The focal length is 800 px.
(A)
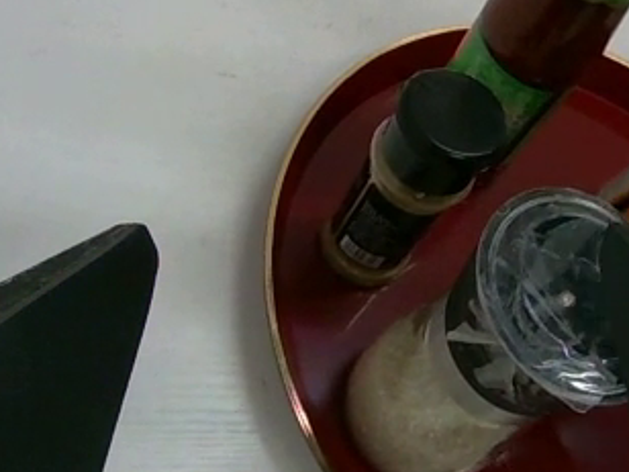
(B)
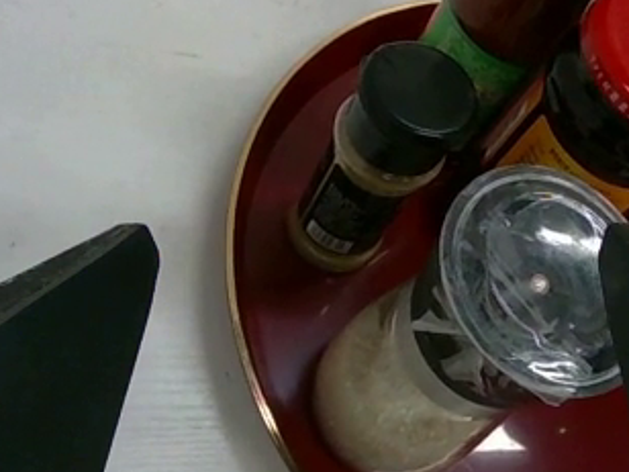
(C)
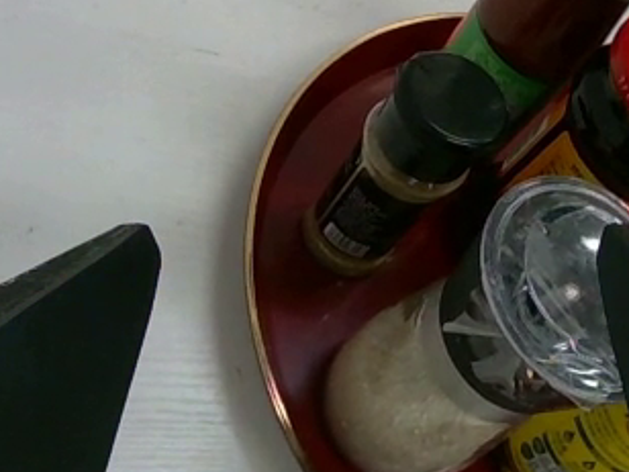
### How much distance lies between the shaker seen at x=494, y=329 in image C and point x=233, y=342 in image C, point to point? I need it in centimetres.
13.7 cm

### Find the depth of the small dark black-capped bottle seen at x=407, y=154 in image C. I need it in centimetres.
25.8 cm

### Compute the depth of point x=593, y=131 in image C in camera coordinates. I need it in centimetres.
26.4 cm

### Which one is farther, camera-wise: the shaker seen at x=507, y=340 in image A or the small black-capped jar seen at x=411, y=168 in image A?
the small black-capped jar

